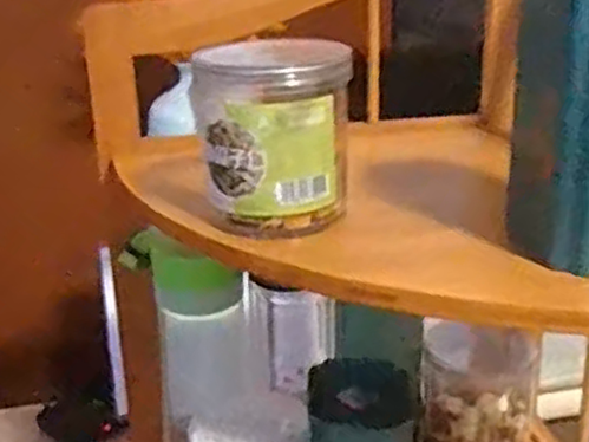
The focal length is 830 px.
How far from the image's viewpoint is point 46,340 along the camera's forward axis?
123.0 cm

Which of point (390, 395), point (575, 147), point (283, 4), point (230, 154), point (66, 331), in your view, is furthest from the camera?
point (66, 331)

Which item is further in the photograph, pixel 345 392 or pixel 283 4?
pixel 283 4

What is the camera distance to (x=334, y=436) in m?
0.534

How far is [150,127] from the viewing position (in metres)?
0.628

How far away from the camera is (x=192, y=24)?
0.603 m

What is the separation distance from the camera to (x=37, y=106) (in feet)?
4.273

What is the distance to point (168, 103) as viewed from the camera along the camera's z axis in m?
0.627

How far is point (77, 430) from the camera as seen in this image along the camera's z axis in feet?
4.017

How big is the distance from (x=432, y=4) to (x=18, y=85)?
837mm

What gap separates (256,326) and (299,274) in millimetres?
234

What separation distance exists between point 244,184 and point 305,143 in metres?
0.039

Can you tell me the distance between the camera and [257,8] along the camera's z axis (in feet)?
1.998

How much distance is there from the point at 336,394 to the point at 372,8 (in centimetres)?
27.9

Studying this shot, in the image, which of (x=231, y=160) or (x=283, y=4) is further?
(x=283, y=4)

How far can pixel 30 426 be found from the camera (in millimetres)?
1222

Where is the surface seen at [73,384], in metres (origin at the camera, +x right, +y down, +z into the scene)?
(-0.332, 0.246, 1.231)

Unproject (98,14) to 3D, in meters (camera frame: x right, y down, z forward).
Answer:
(-0.139, -0.146, 0.580)

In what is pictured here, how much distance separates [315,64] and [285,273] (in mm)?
110

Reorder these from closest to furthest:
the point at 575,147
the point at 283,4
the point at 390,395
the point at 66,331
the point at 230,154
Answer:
the point at 575,147, the point at 230,154, the point at 390,395, the point at 283,4, the point at 66,331

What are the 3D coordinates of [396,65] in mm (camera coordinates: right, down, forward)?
(79, -120, 643)

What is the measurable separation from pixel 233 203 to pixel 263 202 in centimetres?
1.8

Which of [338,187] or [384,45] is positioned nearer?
[338,187]
